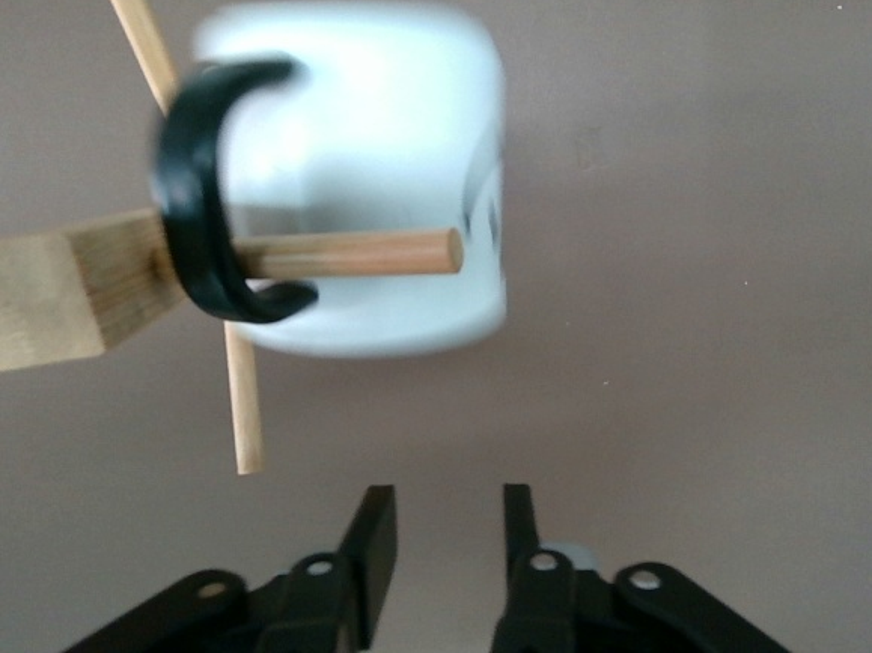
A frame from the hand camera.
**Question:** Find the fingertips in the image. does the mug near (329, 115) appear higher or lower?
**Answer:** higher

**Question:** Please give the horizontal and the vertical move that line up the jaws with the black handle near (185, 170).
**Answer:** 2.0 inches left, 3.6 inches up

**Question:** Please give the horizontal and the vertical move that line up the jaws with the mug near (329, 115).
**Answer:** 1.4 inches left, 4.6 inches up

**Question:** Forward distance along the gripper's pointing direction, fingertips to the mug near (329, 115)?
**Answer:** about 0.8 inches

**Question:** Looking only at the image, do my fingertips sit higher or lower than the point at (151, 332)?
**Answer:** lower

